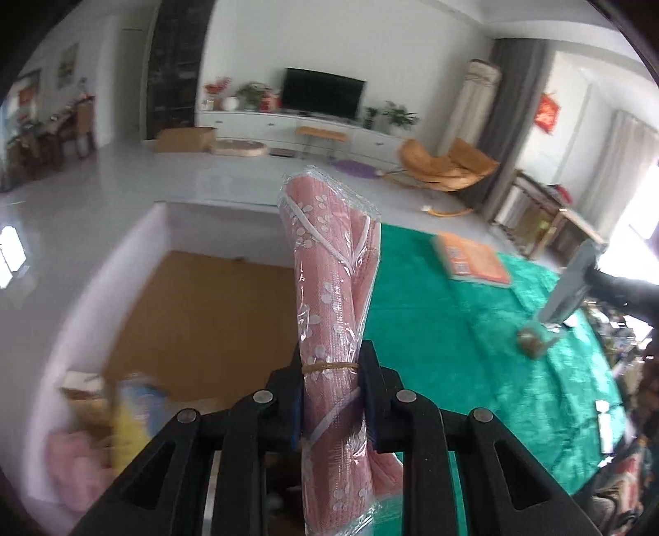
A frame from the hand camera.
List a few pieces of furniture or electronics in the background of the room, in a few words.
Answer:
television, white cabinet, tan lounge chair, curtains
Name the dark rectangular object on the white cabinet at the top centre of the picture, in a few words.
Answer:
a flat-screen television
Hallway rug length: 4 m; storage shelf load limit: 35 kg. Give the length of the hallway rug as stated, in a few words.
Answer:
4 m
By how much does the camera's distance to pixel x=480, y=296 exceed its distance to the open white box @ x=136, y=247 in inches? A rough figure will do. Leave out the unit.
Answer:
8
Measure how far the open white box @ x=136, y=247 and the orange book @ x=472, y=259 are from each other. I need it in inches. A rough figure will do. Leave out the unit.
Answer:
27
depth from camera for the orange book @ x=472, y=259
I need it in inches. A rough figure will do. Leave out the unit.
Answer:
21
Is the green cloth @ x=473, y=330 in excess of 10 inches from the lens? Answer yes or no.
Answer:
Yes
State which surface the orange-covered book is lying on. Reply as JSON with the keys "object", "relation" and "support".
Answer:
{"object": "orange book", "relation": "on", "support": "green sheet"}
